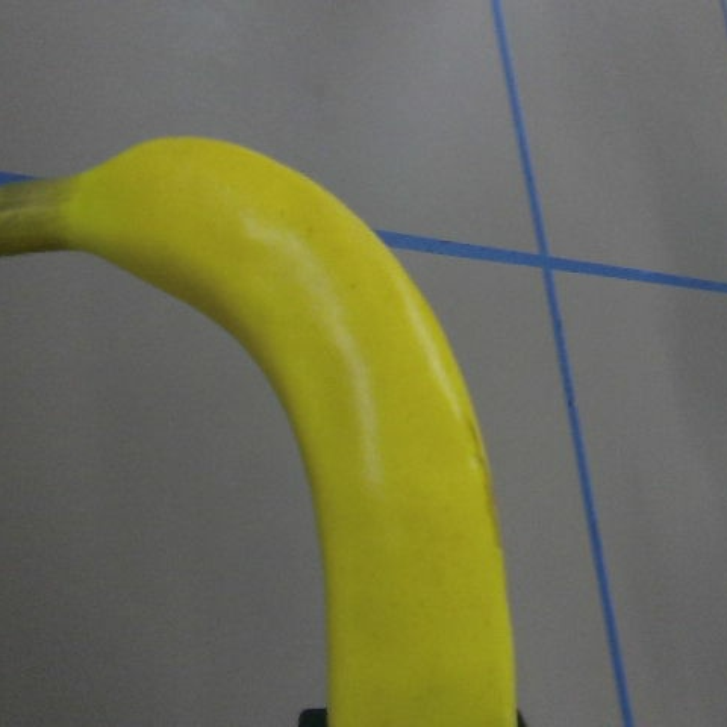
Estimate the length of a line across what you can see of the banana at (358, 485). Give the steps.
Real size ~ 14.4 cm
Opposite edges: (114, 157), (513, 693)
Size in pixels = sqrt((513 - 114)**2 + (693 - 157)**2) = 668 px
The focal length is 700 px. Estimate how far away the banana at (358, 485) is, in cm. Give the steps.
Depth = focal length * real size / size in pixels = 700 * 14.4 / 668 = 15.1 cm
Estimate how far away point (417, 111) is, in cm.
45.7
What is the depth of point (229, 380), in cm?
34.3
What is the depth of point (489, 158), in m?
0.490
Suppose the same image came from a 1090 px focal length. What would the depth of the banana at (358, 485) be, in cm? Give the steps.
Depth = focal length * real size / size in pixels = 1090 * 14.4 / 668 = 23.5 cm
